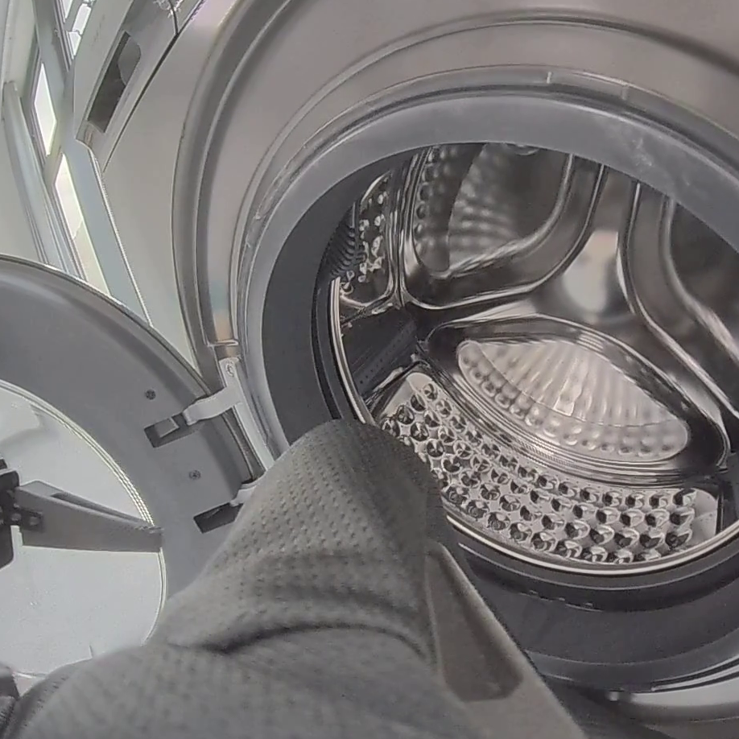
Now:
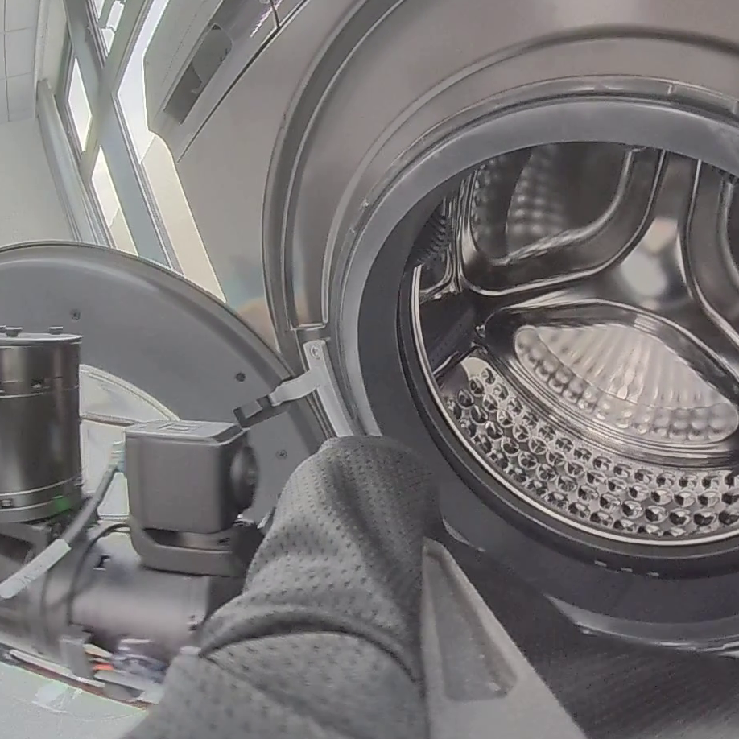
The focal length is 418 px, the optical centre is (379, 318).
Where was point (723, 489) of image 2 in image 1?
[671, 509]
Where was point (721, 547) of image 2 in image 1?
[660, 577]
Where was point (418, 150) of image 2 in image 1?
[305, 156]
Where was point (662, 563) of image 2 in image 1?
[599, 593]
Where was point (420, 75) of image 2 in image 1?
[308, 75]
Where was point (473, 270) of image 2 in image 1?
[415, 283]
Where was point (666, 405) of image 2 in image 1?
[615, 421]
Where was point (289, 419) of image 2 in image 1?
[202, 439]
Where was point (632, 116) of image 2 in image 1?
[517, 107]
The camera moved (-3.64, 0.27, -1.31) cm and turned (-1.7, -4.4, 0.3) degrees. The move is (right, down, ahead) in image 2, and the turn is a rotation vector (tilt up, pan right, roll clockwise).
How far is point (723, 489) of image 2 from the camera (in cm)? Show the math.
Same point in image 1: (671, 509)
Lens distortion: too large to triangulate
Depth ~ 35.4 cm
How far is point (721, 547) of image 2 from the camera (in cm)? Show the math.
Same point in image 1: (660, 577)
Lens distortion: too large to triangulate
Depth ~ 20.9 cm
